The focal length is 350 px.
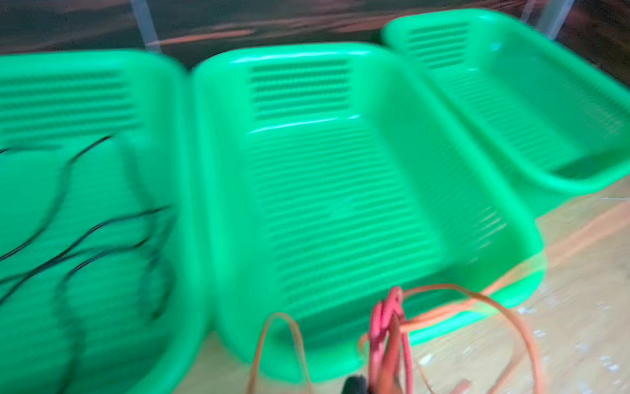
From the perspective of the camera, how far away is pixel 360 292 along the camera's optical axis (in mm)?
346

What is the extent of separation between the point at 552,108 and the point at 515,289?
0.405 metres

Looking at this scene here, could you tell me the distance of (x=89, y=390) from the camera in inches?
11.75

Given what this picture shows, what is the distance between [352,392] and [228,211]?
9.29 inches

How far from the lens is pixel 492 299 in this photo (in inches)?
9.87

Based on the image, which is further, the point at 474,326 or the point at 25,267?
the point at 25,267

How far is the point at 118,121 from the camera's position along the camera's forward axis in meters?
0.463

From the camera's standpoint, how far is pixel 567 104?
496mm

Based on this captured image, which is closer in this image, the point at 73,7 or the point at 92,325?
the point at 92,325

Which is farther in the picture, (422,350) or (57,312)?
(57,312)

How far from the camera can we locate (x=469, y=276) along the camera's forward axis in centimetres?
34.1

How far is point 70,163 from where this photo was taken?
449mm

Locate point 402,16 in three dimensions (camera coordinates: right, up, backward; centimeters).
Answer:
(14.4, 27.1, -54.9)

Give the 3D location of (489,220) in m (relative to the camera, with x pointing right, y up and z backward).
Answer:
(0.170, -0.021, -0.318)

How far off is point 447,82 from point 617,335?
433 mm

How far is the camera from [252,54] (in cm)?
44.9

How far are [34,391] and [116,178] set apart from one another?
0.207 metres

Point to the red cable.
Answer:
(380, 327)
